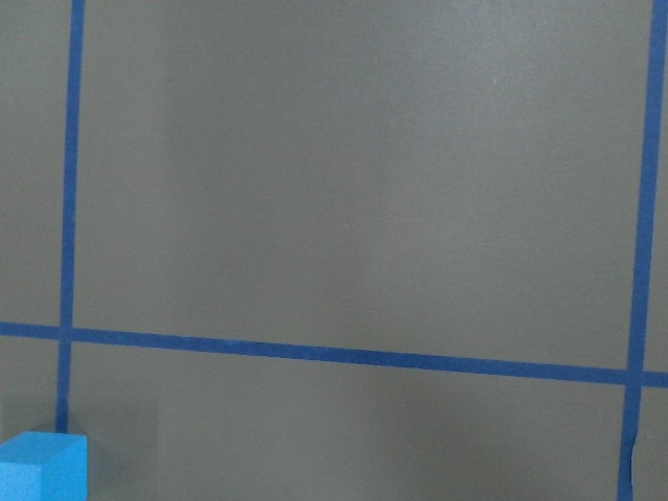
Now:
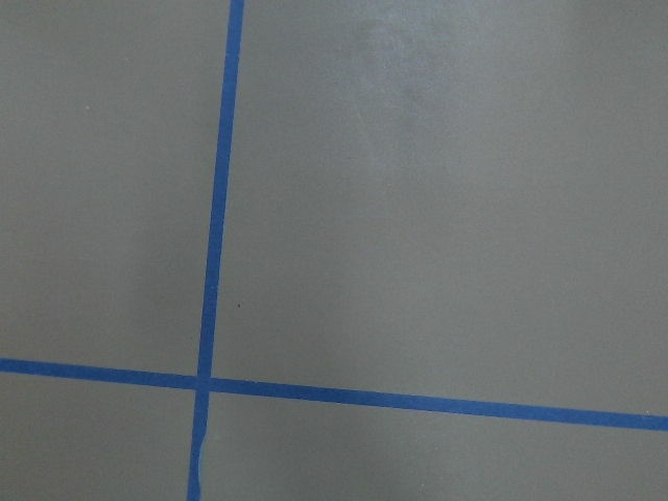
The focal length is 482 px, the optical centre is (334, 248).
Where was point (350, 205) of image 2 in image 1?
out of view
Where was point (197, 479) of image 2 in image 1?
[628, 482]
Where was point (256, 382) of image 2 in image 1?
out of view
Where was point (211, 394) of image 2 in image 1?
[642, 389]
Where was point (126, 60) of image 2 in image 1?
[534, 25]
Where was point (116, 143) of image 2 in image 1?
[526, 117]
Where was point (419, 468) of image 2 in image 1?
out of view
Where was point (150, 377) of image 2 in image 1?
[572, 371]
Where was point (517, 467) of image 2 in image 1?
out of view
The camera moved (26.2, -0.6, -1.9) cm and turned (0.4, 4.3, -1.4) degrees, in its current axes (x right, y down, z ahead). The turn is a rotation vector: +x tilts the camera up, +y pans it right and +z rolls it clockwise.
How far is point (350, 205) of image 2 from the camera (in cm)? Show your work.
Same point in image 1: out of view, so can't triangulate
Depth: about 34.2 cm
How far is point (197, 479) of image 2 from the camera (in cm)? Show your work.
Same point in image 1: (628, 482)
Lens distortion: small
Corrected for the turn = (628, 482) rotated by (-0.4, -4.3, 1.4) degrees = (576, 483)
Parallax in x = 576 - 197 = 379 px
Pixels from centre = 576 - 334 = 242 px
Depth = (focal length * move right - pixels from centre * move ahead) / parallax = (482 * 26.2 - 242 * (-1.9)) / 379 = (12628.4 - (-459.8)) / 379 = 13088.2 / 379 = 34.5 cm
